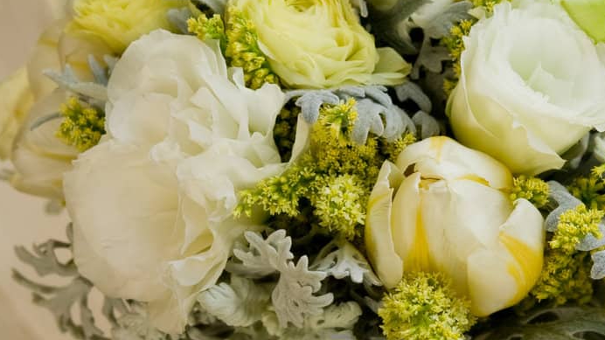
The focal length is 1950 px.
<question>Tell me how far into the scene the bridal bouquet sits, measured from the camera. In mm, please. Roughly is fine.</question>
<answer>550</answer>
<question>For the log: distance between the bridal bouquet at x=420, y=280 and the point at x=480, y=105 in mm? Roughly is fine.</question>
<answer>53</answer>
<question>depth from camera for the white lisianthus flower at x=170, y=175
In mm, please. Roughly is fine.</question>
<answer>555</answer>
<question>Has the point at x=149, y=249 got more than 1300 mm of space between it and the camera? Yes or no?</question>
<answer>no</answer>
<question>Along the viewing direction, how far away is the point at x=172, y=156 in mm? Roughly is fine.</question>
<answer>549</answer>
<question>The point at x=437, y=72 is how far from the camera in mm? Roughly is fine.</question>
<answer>591</answer>
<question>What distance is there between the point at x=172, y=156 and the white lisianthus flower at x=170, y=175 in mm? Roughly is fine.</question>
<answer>8</answer>
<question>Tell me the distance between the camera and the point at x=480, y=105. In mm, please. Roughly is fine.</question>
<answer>553</answer>
